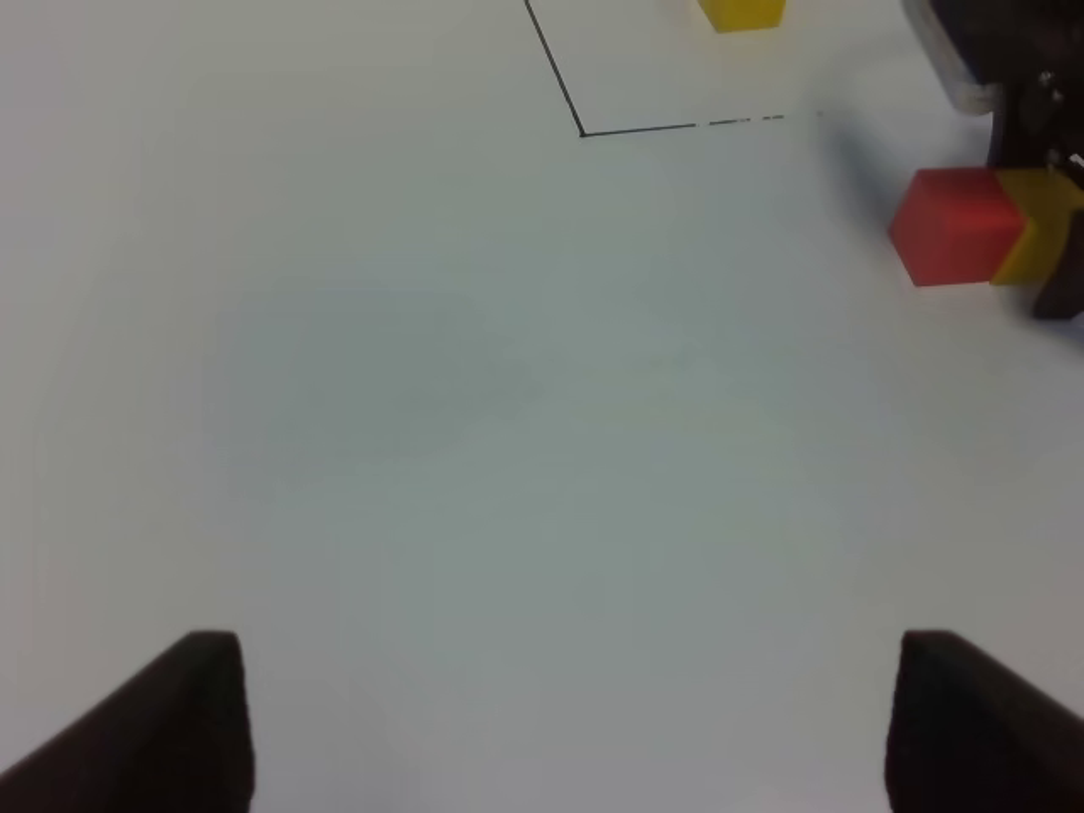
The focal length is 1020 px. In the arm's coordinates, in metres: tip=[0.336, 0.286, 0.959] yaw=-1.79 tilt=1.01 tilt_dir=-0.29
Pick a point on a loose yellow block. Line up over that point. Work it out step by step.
Loose yellow block: at (1034, 227)
Spot straight below the gripper: below the picture
Gap right in the picture ≈ 0.230 m
Gap up in the picture ≈ 0.274 m
Picture right, in the arm's axes = (cos(yaw), sin(yaw)) = (cos(-1.79), sin(-1.79)) = (-0.217, -0.976)
Picture up, in the arm's axes = (-sin(yaw), cos(yaw)) = (0.976, -0.217)
Move = gap right × picture right + gap up × picture up = 0.230 × (-0.217, -0.976) + 0.274 × (0.976, -0.217) = (0.218, -0.284) m
Target = tip + move = (0.336, 0.286) + (0.218, -0.284) = (0.554, 0.002) m
Length of the move = √(0.218² + (-0.284)²) = 0.358 m
Lined up already (within 0.02 m)? 0.358 ≥ 0.02, so no
